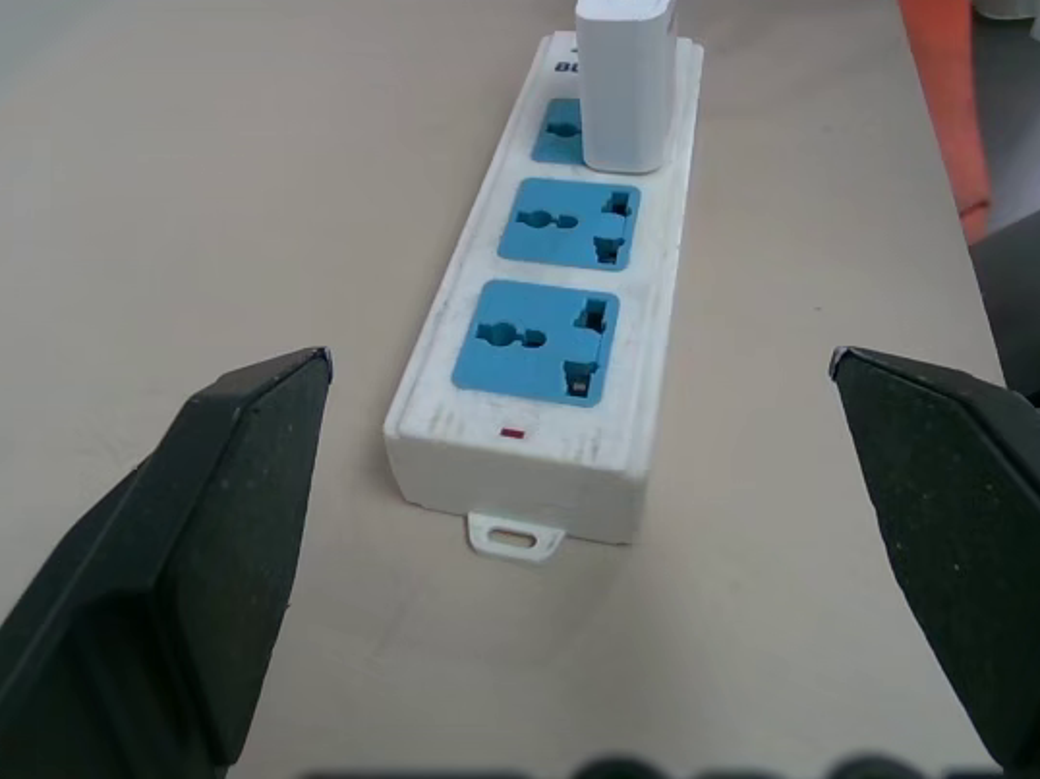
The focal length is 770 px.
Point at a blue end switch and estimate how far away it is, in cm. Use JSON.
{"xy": [536, 339], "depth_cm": 17.3}
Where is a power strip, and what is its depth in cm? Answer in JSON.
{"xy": [522, 416], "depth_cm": 15.7}
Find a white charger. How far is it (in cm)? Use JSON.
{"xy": [627, 4], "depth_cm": 18.1}
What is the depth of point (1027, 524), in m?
0.065
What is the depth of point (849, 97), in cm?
26.8
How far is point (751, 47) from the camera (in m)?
0.294
